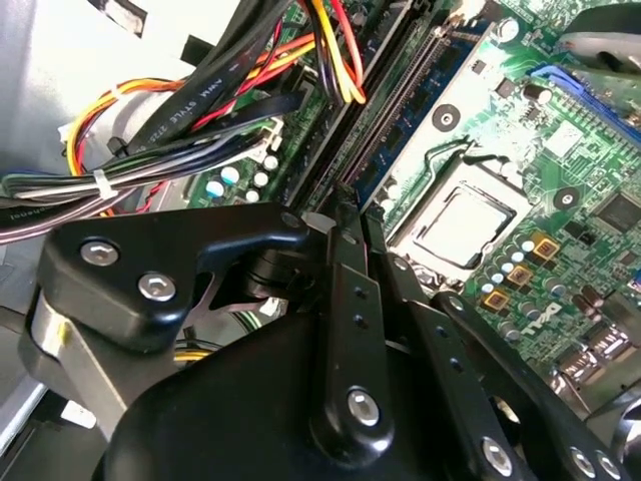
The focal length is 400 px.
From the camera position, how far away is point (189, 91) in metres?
0.104

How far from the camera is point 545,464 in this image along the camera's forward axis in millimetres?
78

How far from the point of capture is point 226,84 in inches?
4.07

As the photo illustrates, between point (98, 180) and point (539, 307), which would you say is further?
point (539, 307)

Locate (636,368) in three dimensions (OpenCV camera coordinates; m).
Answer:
(0.160, 0.065, 0.198)

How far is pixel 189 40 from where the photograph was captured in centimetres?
11.1

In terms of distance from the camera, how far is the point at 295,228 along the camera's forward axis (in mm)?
111

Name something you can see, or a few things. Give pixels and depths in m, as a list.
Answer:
- memory stick (394, 128): 0.166 m

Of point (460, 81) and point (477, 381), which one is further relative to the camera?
point (460, 81)

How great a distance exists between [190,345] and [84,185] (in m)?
0.117

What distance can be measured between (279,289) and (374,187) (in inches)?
3.12

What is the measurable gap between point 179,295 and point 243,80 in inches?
2.53

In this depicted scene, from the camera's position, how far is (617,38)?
10.8cm

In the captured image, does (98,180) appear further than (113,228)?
Yes

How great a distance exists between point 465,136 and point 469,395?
0.126 m

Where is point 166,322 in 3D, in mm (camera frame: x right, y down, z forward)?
(-26, 14, 68)

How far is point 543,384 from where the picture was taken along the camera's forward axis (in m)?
0.096

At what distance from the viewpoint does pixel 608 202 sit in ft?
0.619
